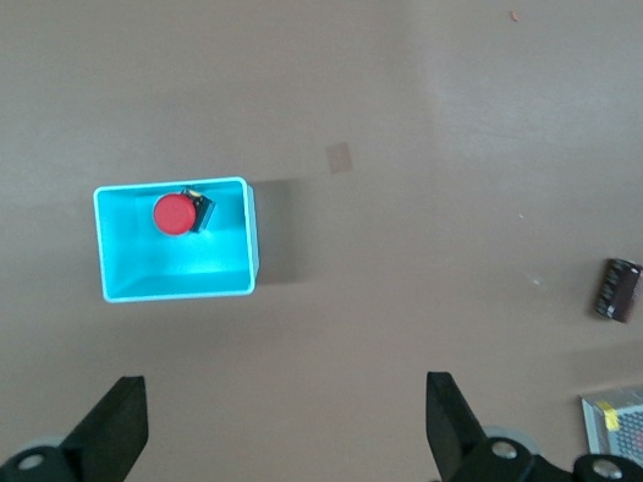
> The red button relative to the end effector axis, up/down, as seen from the wrist camera?
(A) down by 0.03 m
(B) up by 0.03 m
B
> Checking alignment with the red button: does the arm go left or right?
(A) right
(B) left
B
> Give the depth of the box at 148,264 relative to the camera.
(A) 0.93 m
(B) 0.51 m
B
> what sideways move puts the gripper in line with the box at 148,264?
(A) right by 0.17 m
(B) left by 0.17 m
B
> how far forward along the tool axis is the red button relative to the finger tips
(A) 0.13 m
(B) 0.27 m
(C) 0.55 m
(D) 0.06 m
B
